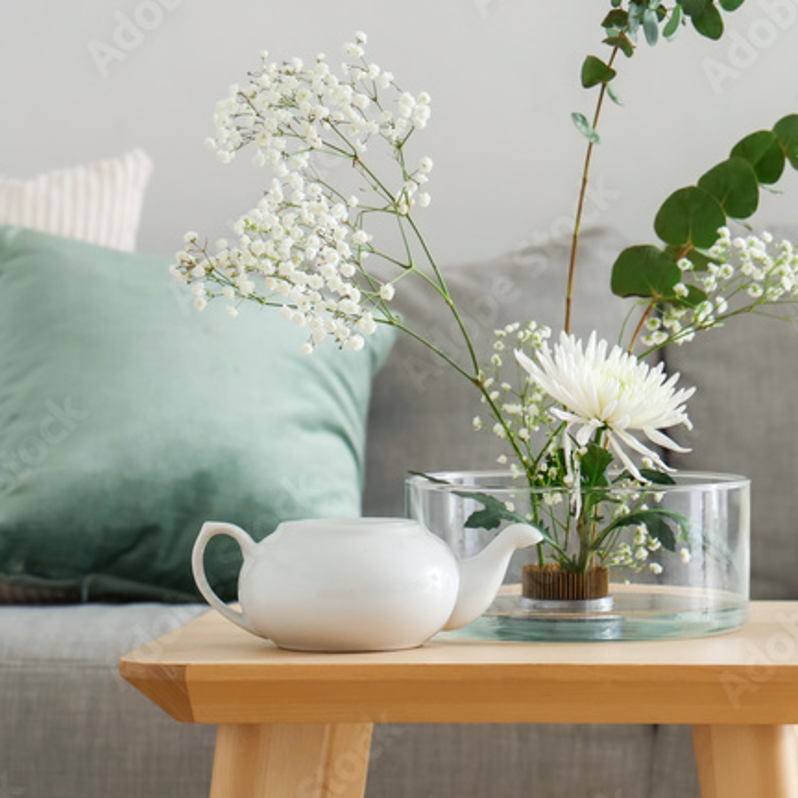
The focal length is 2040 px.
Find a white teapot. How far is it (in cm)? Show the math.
Location: (357, 584)
Endpoints: (198, 584), (542, 540)
Apparent size = √((542 − 198)² + (584 − 540)²) = 347 px
True size ≈ 20.6 cm
Distance = focal length × true size ÷ apparent size = 2040 × 20.6 ÷ 347 = 121.1 cm
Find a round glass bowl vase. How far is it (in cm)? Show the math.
Location: (628, 560)
Endpoints: (407, 512), (747, 571)
Apparent size = √((747 − 407)² + (571 − 512)²) = 345 px
True size ≈ 21.6 cm
Distance = focal length × true size ÷ apparent size = 2040 × 21.6 ÷ 345 = 127.7 cm
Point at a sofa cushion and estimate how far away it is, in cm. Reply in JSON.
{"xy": [148, 420], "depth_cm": 177.6}
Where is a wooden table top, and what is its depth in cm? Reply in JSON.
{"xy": [529, 673], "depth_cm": 117.6}
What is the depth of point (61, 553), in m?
1.75
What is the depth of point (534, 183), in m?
2.35
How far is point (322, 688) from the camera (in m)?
1.17
